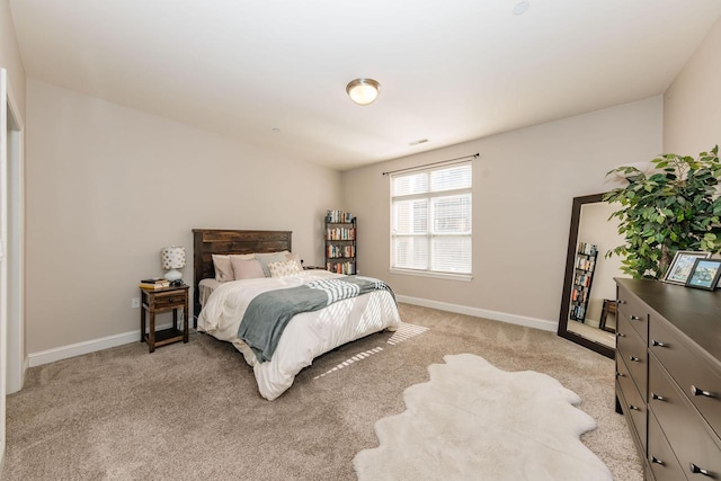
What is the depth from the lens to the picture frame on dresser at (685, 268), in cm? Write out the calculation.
Opposite edges: (663, 280), (708, 254)
Physical size across the line of sight: about 30.4 cm
Apparent size = sqrt((708 - 663)^2 + (280 - 254)^2) = 52 px
Focal length: about 290 px
Distance = focal length * physical size / apparent size = 290 * 30.4 / 52 = 169.5 cm
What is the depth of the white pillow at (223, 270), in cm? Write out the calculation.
Opposite edges: (220, 254), (225, 282)
Physical size across the line of sight: about 34.8 cm
Apparent size = sqrt((225 - 220)^2 + (282 - 254)^2) = 28 px
Distance = focal length * physical size / apparent size = 290 * 34.8 / 28 = 360.4 cm
